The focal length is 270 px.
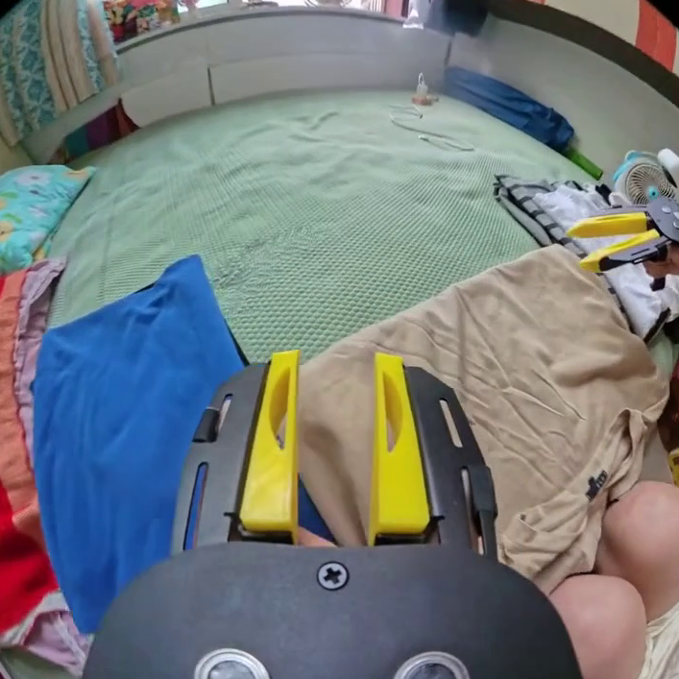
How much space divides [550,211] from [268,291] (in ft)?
2.17

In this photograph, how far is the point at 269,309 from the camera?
0.37 meters

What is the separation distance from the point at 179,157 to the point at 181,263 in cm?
67.1

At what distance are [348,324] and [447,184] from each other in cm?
51.9

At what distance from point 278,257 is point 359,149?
53.4 cm

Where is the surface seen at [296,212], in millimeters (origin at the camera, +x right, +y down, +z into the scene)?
(-82, -247, 492)

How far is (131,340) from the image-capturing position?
12.18 inches

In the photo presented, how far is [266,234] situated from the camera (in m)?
0.46

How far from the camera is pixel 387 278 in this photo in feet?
1.35

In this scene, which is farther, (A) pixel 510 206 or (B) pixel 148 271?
(A) pixel 510 206

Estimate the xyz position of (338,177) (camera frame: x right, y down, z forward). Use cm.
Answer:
(-0.2, -38.3, 57.9)

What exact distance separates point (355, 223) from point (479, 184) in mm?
440

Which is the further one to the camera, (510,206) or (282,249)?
(510,206)

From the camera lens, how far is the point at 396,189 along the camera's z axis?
565 mm

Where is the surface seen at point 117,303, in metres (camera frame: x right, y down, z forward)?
(-0.346, -0.066, 0.337)

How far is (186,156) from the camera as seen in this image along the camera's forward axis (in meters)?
0.71

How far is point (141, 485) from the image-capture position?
7.74 inches

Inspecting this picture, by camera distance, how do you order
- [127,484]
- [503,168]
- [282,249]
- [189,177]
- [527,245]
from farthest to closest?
1. [503,168]
2. [189,177]
3. [527,245]
4. [282,249]
5. [127,484]

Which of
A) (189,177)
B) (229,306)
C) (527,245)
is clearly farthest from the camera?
(189,177)

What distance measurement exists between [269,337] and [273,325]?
0.78 inches

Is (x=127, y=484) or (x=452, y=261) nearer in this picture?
(x=127, y=484)

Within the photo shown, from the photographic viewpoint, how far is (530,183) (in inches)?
21.79

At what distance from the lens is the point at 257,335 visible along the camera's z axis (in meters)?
0.35
